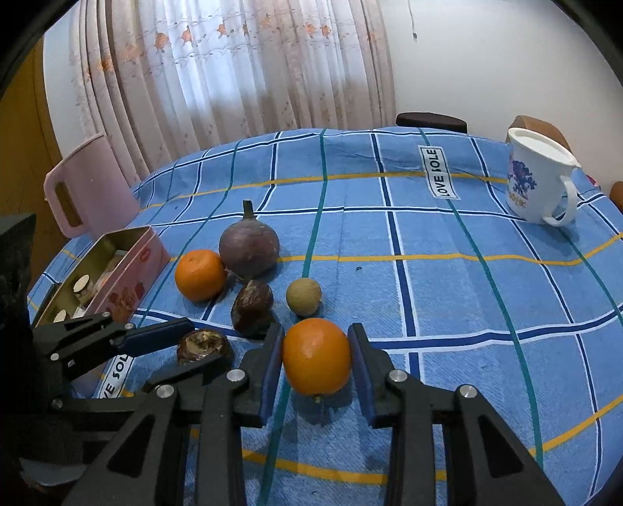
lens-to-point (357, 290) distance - 17.2 centimeters.
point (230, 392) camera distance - 6.7 centimeters.
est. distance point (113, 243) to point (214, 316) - 26.0 centimeters.
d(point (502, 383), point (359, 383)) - 9.7 centimeters.
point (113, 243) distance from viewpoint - 27.1 centimeters.
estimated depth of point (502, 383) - 9.6 centimeters.
